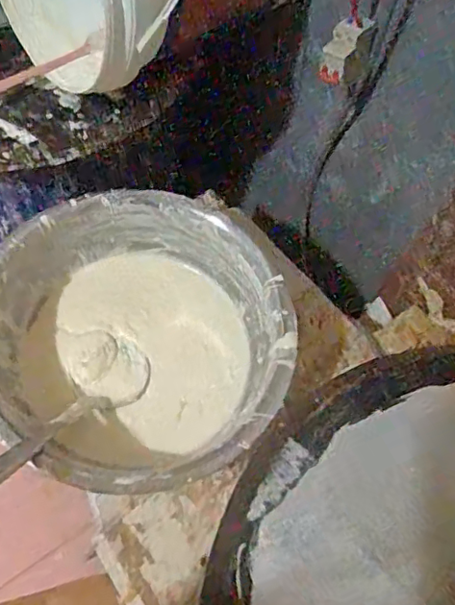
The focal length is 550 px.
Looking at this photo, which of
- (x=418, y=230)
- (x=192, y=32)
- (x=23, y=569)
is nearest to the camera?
(x=192, y=32)

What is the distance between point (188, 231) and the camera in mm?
791

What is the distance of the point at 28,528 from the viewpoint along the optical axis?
3.741 ft

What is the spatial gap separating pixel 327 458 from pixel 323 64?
502mm

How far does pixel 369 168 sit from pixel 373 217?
0.077 metres

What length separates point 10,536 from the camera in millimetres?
1132

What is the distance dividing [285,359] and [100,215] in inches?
12.78

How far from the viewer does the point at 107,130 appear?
0.721 metres

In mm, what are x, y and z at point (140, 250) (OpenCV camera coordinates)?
(-129, -78, 805)

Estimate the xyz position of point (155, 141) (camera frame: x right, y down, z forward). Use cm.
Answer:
(-10.7, -24.0, 80.2)

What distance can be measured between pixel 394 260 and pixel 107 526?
22.39 inches

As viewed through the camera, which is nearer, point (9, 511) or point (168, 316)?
point (168, 316)

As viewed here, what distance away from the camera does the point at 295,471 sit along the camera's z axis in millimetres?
480

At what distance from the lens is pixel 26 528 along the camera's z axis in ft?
3.740

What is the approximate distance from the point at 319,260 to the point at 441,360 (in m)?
0.406

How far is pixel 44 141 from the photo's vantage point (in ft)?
2.255

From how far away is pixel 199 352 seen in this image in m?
0.759

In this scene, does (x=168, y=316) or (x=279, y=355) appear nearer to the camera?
(x=279, y=355)

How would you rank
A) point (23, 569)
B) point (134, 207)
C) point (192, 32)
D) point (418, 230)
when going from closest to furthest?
point (192, 32), point (134, 207), point (418, 230), point (23, 569)

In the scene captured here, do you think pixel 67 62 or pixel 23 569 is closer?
pixel 67 62

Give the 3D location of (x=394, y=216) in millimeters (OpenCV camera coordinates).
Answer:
(255, -133, 859)

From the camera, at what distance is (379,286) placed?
0.899m

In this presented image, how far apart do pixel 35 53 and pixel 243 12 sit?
285mm
